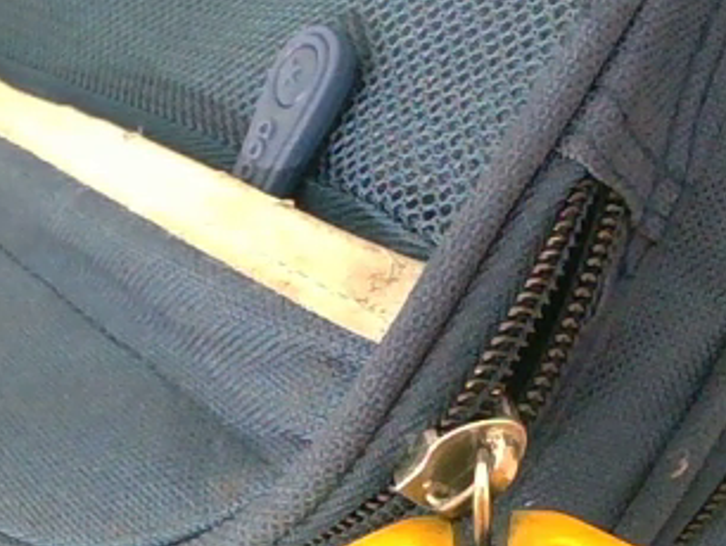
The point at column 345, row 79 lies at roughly 11.2 cm from the camera.
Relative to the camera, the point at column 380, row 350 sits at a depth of 9.1 cm.
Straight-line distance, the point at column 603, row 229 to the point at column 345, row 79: 3.8 cm.
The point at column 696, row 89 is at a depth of 9.5 cm.
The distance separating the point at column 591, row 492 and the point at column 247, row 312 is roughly 4.4 cm.
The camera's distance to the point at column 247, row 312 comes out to 10.7 cm.
